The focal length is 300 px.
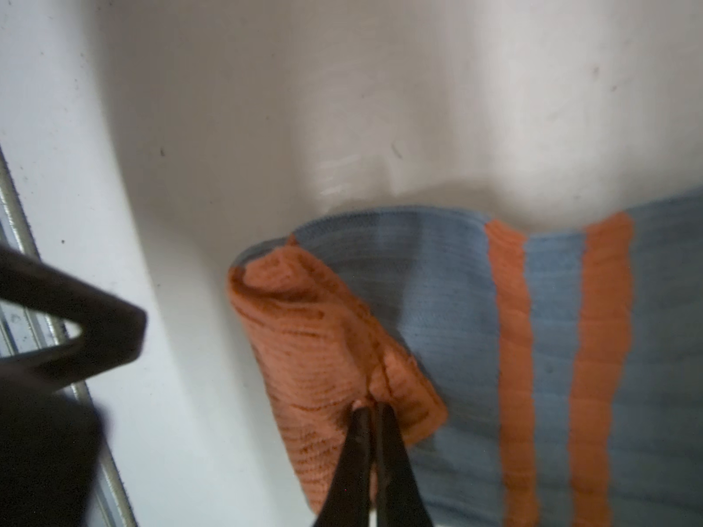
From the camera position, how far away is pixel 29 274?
0.280 ft

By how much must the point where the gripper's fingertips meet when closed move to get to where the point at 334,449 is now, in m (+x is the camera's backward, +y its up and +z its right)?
(-0.002, -0.008, -0.011)

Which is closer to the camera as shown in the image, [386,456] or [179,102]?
[386,456]

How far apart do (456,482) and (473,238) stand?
0.08 metres

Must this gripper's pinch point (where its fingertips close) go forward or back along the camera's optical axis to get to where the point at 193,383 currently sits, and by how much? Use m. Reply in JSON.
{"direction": "forward", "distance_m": 0.046}

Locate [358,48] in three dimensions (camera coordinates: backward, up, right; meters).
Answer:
(-0.082, 0.057, 0.002)

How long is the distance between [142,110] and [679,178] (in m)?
0.17

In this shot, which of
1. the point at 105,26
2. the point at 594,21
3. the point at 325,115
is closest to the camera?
the point at 594,21

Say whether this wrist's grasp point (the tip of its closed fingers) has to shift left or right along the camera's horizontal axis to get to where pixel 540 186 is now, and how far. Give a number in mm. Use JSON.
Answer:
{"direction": "right", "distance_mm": 44}

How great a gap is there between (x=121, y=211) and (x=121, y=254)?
19mm

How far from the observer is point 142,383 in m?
0.15

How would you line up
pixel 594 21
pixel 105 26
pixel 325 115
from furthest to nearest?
pixel 105 26
pixel 325 115
pixel 594 21

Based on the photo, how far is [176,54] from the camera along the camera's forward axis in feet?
0.34

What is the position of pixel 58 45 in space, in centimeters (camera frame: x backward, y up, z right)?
(-12.4, 8.1, -11.6)

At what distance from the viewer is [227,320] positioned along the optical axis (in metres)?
0.12

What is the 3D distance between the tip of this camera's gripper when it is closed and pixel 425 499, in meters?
0.04

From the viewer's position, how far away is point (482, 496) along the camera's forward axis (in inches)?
3.86

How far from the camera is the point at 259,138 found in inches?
3.94

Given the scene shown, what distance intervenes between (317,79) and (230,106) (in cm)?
3.3

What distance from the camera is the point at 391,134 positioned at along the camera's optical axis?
0.08m

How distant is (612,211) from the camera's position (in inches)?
2.70

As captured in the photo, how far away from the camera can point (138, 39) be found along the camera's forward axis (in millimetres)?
109

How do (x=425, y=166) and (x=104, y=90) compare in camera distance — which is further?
(x=104, y=90)

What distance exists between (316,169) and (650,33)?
0.09 meters

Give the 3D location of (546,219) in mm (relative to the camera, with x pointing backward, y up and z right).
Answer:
(-75, 11, 52)

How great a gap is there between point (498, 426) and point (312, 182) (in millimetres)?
93

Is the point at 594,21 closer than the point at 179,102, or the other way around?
the point at 594,21
